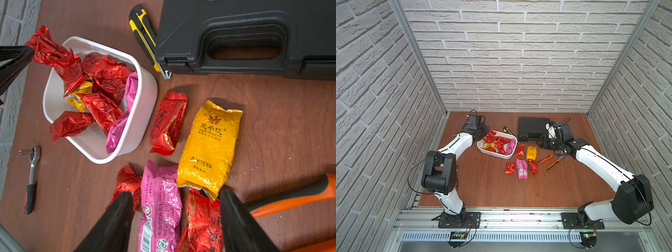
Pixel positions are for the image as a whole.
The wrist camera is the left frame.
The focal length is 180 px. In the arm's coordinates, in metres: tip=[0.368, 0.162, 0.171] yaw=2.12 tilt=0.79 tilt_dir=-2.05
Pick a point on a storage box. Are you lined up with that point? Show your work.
Storage box: at (97, 156)
Going straight down, the gripper lands at: (228, 167)
Error right in the image ≈ -0.195 m
Error up in the image ≈ 0.005 m
Image right, in the arm's axes = (cos(yaw), sin(yaw)) = (cos(2.12), sin(2.12)) = (-0.522, 0.853)
Image up, in the arm's axes = (-sin(yaw), cos(yaw)) = (-0.853, -0.522)
Move = error right · image right + error up · image up = -0.195 · (-0.522, 0.853) + 0.005 · (-0.853, -0.522) = (0.098, -0.169) m
New position = tip + move = (0.368, 0.162) + (0.098, -0.169) = (0.466, -0.007) m
Length of the move = √(0.098² + (-0.169)²) = 0.195 m
Lined up (within 0.02 m)? 0.195 ≥ 0.02, so no
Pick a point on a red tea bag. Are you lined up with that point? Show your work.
Red tea bag: at (49, 52)
Going straight down, the gripper lands at: (228, 167)
Error right in the image ≈ -0.291 m
Error up in the image ≈ 0.170 m
Image right, in the arm's axes = (cos(yaw), sin(yaw)) = (cos(2.12), sin(2.12)) = (-0.522, 0.853)
Image up, in the arm's axes = (-sin(yaw), cos(yaw)) = (-0.853, -0.522)
Move = error right · image right + error up · image up = -0.291 · (-0.522, 0.853) + 0.170 · (-0.853, -0.522) = (0.007, -0.337) m
New position = tip + move = (0.368, 0.162) + (0.007, -0.337) = (0.375, -0.175) m
Length of the move = √(0.007² + (-0.337)²) = 0.337 m
Lined up (within 0.02 m)? 0.337 ≥ 0.02, so no
